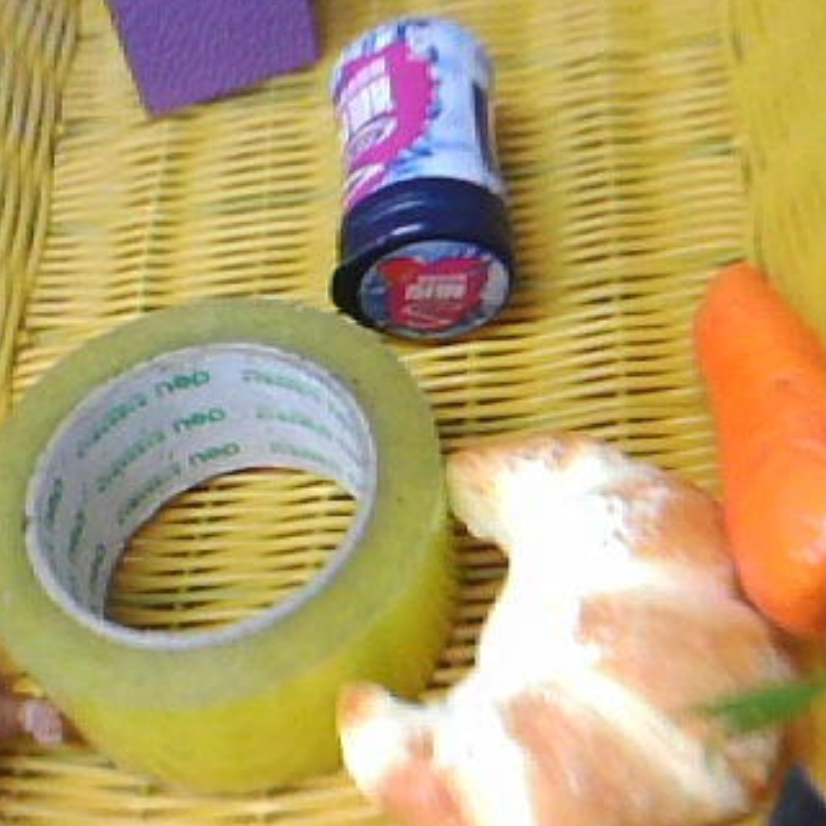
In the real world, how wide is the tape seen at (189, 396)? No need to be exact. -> 11 centimetres
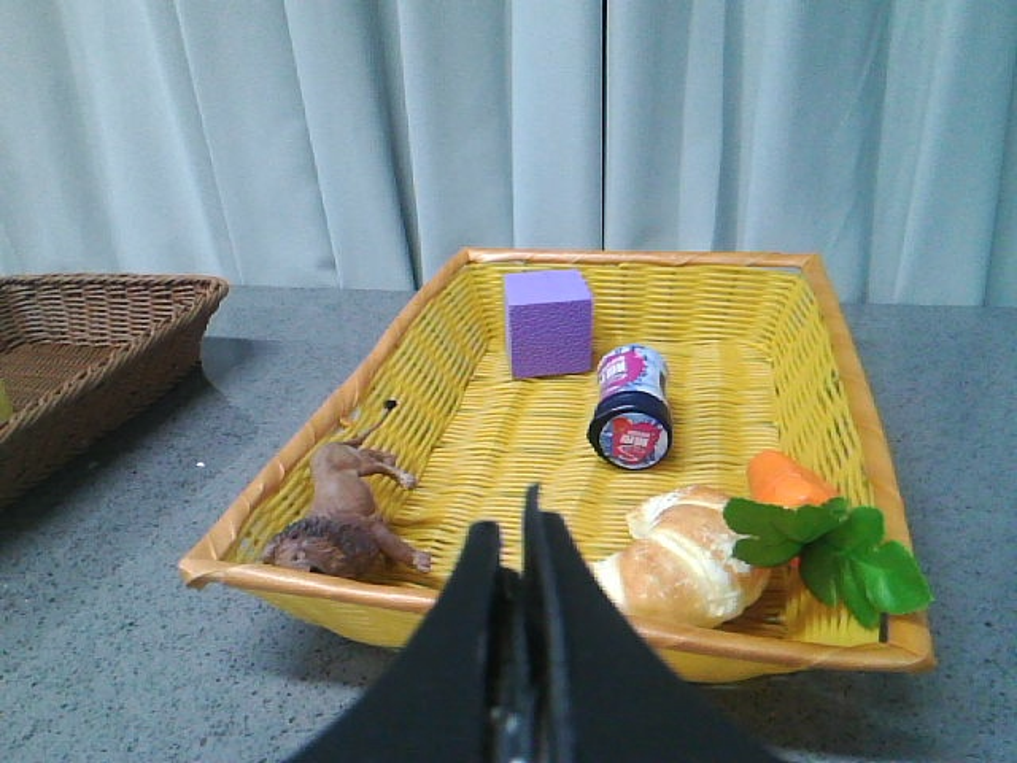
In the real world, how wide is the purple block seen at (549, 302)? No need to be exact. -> 6 centimetres
